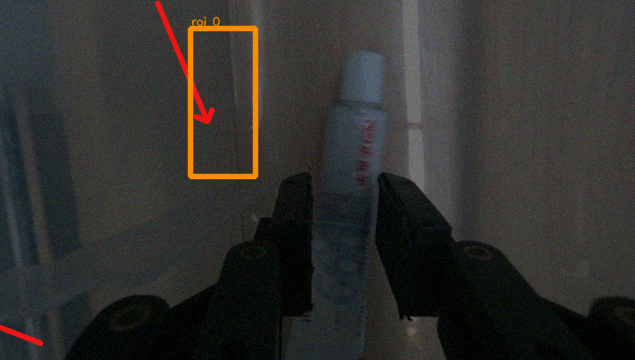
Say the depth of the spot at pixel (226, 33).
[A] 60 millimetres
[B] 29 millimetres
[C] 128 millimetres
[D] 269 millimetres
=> C
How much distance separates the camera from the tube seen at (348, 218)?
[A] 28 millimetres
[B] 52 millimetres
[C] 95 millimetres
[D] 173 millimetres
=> C
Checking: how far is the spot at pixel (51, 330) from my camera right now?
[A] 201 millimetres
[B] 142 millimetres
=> B
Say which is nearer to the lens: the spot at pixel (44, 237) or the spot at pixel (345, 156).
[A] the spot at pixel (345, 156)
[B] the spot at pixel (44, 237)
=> A
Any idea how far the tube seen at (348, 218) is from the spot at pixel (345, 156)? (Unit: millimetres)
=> 18 millimetres.
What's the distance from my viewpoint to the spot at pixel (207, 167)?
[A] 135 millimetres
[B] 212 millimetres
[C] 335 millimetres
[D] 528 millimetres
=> A
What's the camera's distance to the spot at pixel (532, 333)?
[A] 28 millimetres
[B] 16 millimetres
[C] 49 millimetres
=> C
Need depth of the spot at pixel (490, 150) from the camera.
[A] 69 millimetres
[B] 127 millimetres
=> B
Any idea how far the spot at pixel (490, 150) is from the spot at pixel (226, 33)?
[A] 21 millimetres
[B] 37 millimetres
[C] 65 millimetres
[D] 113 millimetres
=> D
